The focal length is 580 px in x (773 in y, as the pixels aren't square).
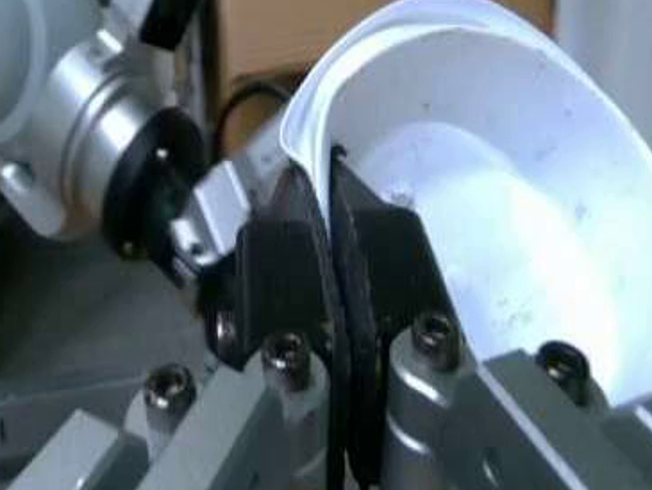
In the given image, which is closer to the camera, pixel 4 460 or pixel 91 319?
pixel 4 460

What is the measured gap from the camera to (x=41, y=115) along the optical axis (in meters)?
0.288

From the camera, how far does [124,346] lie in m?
1.021

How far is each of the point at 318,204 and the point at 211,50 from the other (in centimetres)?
50.3

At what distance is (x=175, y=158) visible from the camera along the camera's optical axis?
288 millimetres

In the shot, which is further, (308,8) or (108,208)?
(308,8)

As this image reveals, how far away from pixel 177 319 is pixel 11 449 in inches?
16.31

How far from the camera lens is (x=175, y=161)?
28.7cm

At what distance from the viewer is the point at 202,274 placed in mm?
267

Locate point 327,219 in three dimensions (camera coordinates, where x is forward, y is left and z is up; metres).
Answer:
(0.124, 0.000, 0.004)

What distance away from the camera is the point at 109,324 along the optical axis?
3.520ft

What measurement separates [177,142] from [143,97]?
2.6 cm

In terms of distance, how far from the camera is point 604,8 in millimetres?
480

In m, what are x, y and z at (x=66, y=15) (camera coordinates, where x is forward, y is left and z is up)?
(0.293, 0.142, 0.094)

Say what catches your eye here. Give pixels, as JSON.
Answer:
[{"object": "disc", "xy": [529, 206]}]

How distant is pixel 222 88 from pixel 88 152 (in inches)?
12.54

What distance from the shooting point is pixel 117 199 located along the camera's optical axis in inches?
11.12
